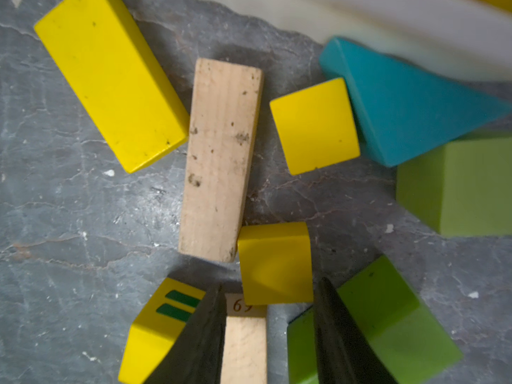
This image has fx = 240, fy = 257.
> the cube broader than 1 centimeter
yes
> If I'm looking through this camera, how far away is the cube in centimeters?
8
> Work out how far the bar is from the camera's viewpoint. (in centimeters)
9
> The tan plank and the teal wedge: which is further from the camera?
tan plank
